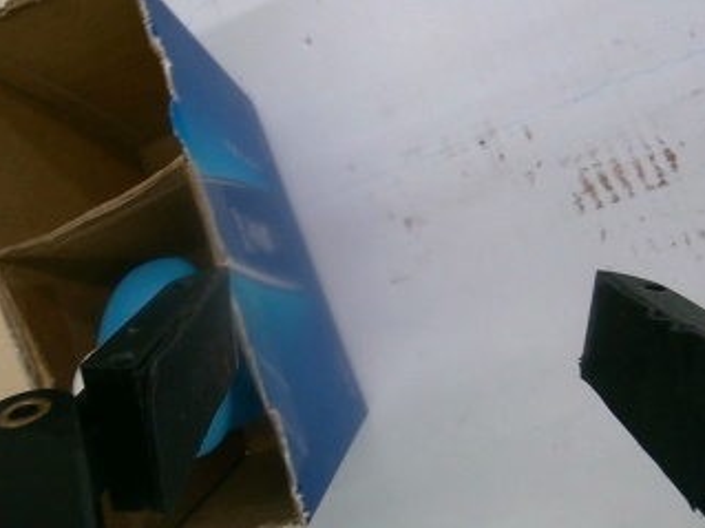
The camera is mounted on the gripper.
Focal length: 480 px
Who is nearer to the camera, the blue box at (x=272, y=272) or pixel (x=345, y=339)?
the blue box at (x=272, y=272)

Which is at less depth: pixel (x=436, y=100) or pixel (x=272, y=387)?
pixel (x=272, y=387)

How far does the camera sit from pixel (x=449, y=442)? A rough figure will do.
33 centimetres

From where this photo was taken, how far away is pixel (x=414, y=259)? A rough figure will do.
34 centimetres

Please tell me the depth of pixel (x=418, y=142) as seen from the camera. A rough figure will do.
34 centimetres

How far away from the viewer does pixel (x=474, y=241) sit? A rough figure will do.
34 centimetres

Find the distance between the blue box at (x=272, y=272) and pixel (x=414, y=259). A rough figure will do.
13 centimetres

